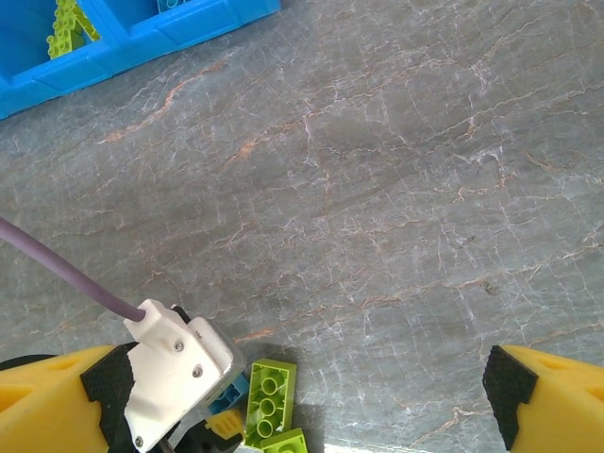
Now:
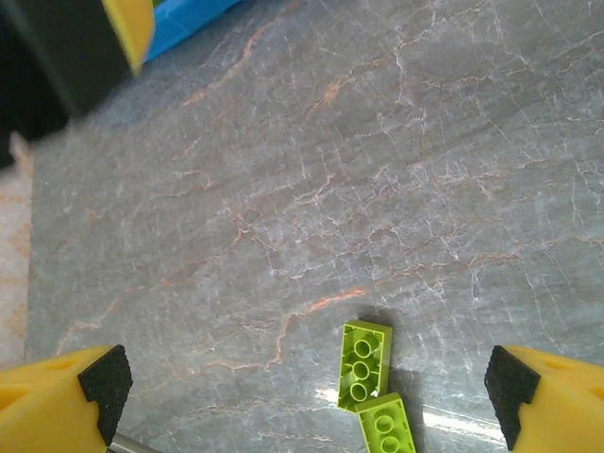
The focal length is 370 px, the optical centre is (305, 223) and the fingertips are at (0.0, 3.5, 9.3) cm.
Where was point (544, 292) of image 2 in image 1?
[419, 329]
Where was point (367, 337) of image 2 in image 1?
[273, 374]
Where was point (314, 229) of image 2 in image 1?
[227, 273]
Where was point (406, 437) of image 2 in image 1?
out of view
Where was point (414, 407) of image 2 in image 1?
[316, 438]
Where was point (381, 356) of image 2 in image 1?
[286, 392]
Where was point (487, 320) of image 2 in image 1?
[376, 354]
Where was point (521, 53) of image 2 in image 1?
[401, 134]
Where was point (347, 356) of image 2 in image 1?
[255, 394]
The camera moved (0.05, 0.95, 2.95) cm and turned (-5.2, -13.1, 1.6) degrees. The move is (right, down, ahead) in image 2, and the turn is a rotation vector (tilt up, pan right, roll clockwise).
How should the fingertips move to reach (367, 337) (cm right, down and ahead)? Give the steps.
Same point in image 1: (273, 374)
Lens distortion: small
With the camera's turn undone = (273, 374) rotated by (5.2, 13.1, -1.6) degrees = (361, 337)
Shift in x = 361 − 367 = -6 px, too small to triangulate
Depth by eye ≈ 27.3 cm
Right of the camera = (x − centre x) × depth / focal length = (367 − 305) × 27.3 / 370 = 4.6 cm
Down from the camera = (y − centre y) × depth / focal length = (337 − 223) × 27.3 / 370 = 8.4 cm
Offset = (right, down, depth) − fingertips = (4.6, 8.4, 27.3) − (0.0, 3.5, 9.3) = (4.6, 4.9, 18.0) cm
Between the fingers? no
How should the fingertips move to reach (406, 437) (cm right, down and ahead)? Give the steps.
Same point in image 1: out of view, so can't triangulate
Depth by eye ≈ 25.7 cm
Right of the camera ≈ 7.1 cm
Down from the camera ≈ 15.0 cm
Offset = (right, down, depth) − fingertips = (7.1, 15.0, 25.7) − (0.0, 3.5, 9.3) = (7.1, 11.5, 16.4) cm
Between the fingers? no
